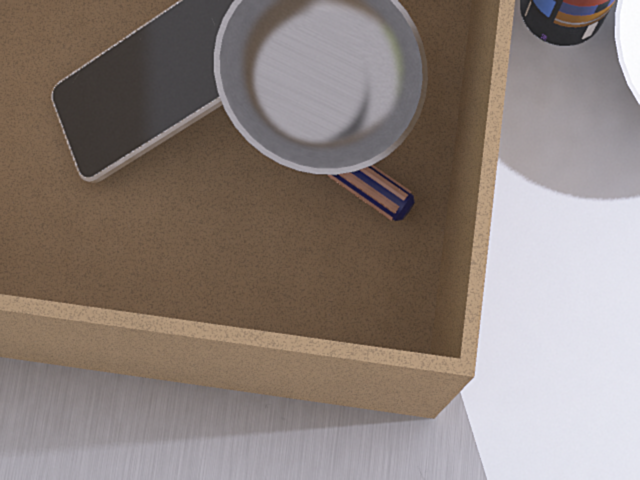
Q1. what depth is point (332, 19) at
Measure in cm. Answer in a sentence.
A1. It's about 63 cm away.

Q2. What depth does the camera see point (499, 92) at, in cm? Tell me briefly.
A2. Somewhere near 52 cm.

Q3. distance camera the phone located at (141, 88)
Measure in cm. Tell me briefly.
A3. Roughly 66 cm from the viewpoint.

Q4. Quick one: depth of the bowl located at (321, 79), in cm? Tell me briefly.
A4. About 63 cm from the camera.

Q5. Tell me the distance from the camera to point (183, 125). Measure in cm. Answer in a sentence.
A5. The depth is 65 cm.

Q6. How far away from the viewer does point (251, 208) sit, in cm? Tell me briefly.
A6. Estimated at 68 cm.

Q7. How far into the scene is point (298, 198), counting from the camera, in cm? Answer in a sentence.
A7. It's roughly 68 cm from the lens.

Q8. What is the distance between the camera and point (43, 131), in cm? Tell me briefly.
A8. Close to 69 cm.

